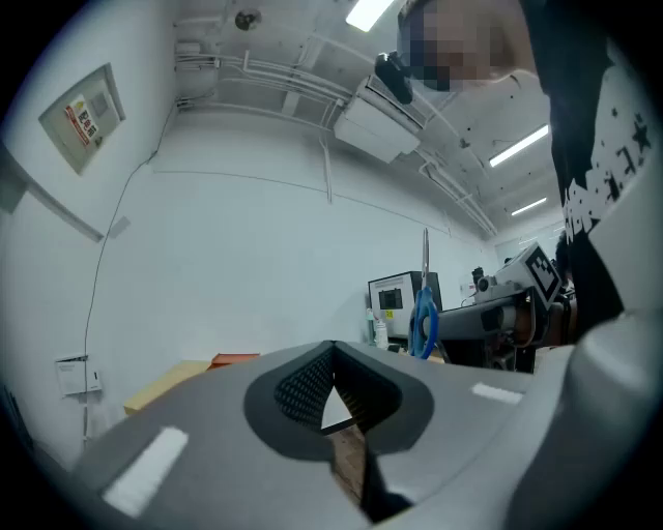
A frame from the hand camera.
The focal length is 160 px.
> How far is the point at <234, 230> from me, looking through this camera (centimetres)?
Estimated at 98.7 centimetres.
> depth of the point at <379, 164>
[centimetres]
About 203.3 centimetres.
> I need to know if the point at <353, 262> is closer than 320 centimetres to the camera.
Yep.
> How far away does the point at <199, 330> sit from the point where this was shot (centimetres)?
Somewhere near 73.9 centimetres.
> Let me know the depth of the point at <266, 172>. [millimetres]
Maybe 1204 millimetres.
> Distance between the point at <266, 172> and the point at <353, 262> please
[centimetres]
My estimate is 111.1 centimetres.
